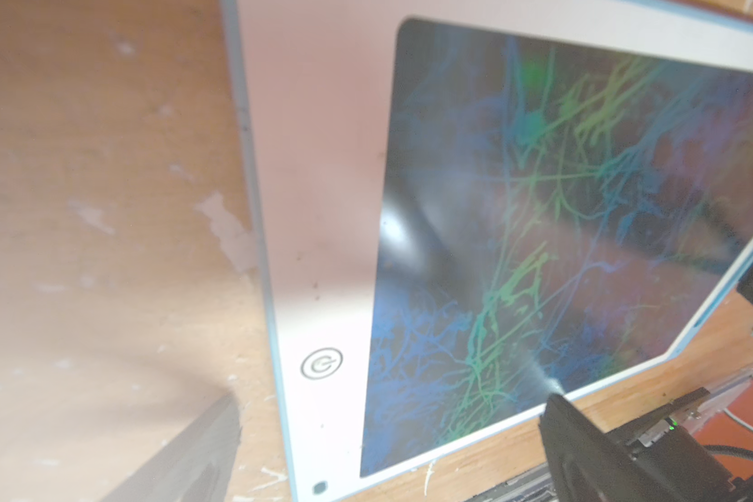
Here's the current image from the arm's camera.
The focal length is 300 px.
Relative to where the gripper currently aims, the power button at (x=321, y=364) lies 2.0 cm to the left and 1.3 cm up.
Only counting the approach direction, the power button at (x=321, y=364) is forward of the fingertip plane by 0.6 cm.
